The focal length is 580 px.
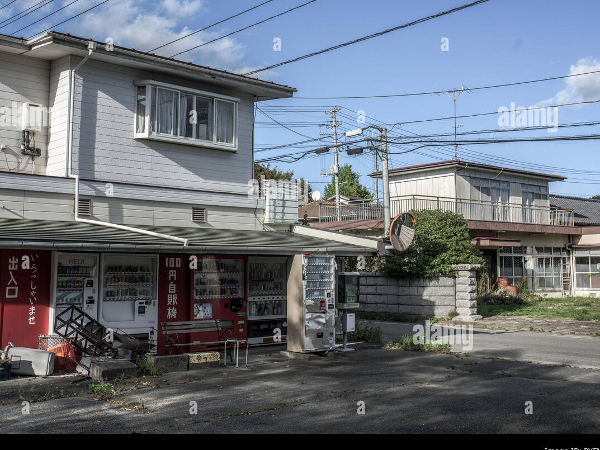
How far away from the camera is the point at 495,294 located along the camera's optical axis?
27.4m

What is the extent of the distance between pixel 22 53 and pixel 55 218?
445cm

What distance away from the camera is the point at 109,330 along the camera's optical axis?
12.1 m

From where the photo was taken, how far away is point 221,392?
9.79 m

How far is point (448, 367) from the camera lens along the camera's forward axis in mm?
12428

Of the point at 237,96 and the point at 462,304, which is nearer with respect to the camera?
the point at 237,96

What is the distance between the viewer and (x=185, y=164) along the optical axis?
15.6 metres

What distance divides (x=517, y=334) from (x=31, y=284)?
47.2 feet

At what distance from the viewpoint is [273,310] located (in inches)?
607

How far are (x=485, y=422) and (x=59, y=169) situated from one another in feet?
35.6

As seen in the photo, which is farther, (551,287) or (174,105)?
(551,287)

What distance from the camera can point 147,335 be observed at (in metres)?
12.8

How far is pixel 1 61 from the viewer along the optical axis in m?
13.7

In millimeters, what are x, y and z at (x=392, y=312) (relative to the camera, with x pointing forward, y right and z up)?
(23688, 3757, -3537)

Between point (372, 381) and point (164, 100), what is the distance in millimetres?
9009

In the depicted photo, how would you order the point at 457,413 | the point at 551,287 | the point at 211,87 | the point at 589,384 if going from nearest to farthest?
the point at 457,413
the point at 589,384
the point at 211,87
the point at 551,287

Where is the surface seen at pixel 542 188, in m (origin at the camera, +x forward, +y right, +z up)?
(37.62, 15.52, 2.37)

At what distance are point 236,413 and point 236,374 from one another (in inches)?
130

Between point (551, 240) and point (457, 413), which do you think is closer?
point (457, 413)

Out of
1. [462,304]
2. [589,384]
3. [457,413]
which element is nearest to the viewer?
[457,413]

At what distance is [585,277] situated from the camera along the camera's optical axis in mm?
31196

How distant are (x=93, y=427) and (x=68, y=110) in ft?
28.4

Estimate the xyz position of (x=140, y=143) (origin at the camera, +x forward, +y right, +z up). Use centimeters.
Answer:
(1481, -413, 210)
